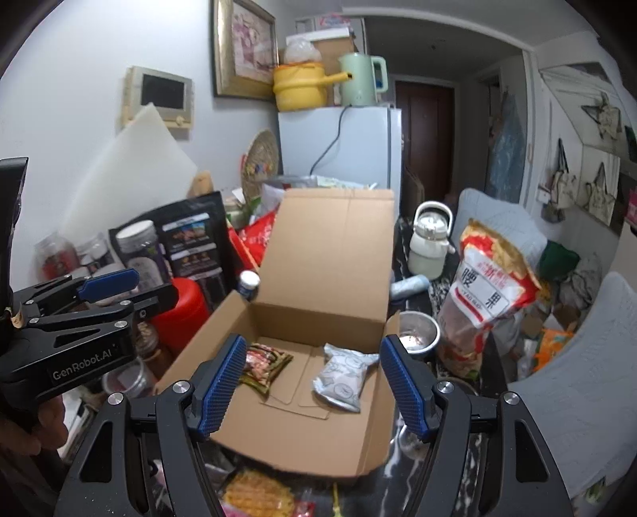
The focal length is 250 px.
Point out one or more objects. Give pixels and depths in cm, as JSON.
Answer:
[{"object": "steel cup", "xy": [418, 332], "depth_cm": 42.5}, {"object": "white kettle", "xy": [431, 240], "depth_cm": 52.9}, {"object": "big red-and-white nut bag", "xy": [487, 294], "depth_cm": 28.9}, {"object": "dark green snack packet", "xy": [264, 364], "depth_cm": 36.3}, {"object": "fridge", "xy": [339, 146], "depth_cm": 90.5}, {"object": "open cardboard box", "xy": [294, 449], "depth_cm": 27.5}]

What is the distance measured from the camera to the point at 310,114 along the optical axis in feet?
2.795

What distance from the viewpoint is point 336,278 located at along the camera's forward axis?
0.405m

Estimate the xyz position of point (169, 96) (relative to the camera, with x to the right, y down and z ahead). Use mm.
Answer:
(-354, -431, 409)

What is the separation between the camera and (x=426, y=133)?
2964mm

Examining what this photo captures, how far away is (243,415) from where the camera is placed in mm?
321

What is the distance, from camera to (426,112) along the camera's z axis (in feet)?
9.095

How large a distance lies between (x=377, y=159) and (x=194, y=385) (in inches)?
39.74

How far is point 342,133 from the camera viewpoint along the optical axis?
0.867 m

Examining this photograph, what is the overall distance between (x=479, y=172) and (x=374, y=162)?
2.510 metres

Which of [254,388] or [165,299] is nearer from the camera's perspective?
[165,299]

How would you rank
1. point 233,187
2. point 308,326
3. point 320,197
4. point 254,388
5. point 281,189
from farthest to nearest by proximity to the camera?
point 233,187
point 281,189
point 320,197
point 308,326
point 254,388

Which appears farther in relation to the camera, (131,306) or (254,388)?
(254,388)

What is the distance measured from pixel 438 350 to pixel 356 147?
824 millimetres

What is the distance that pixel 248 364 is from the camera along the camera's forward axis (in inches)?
14.18

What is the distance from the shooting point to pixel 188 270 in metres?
0.406

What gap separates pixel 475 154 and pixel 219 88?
10.314 ft

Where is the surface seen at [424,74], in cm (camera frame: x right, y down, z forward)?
(158.4, -282.6, 239.1)
